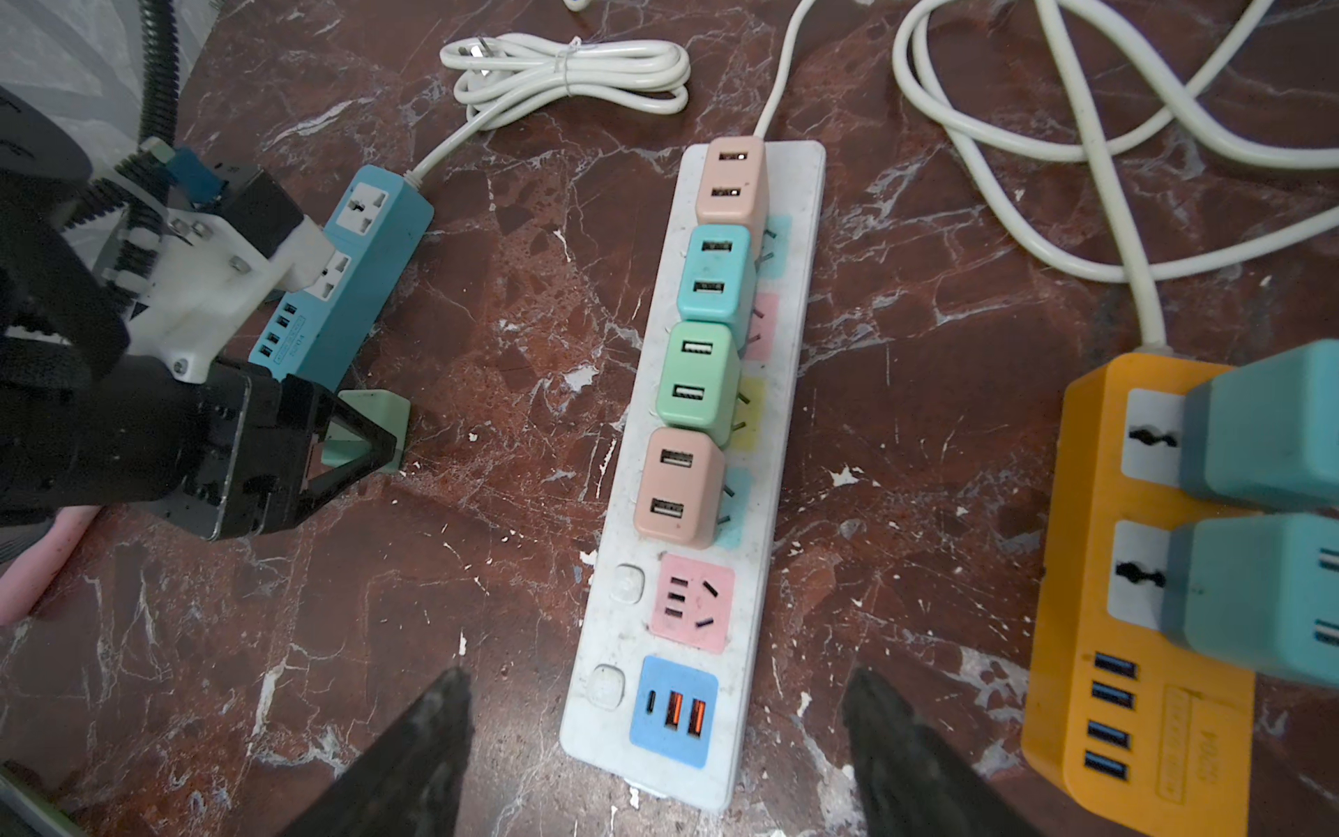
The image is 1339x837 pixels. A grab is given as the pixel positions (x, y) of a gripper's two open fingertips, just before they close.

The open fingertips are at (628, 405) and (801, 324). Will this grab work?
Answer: Yes

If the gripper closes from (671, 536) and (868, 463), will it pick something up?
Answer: No

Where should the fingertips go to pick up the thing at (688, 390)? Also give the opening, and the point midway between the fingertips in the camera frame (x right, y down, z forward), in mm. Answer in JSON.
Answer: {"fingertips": [[665, 344], [770, 354]], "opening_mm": 49, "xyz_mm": [30, -31, 219]}

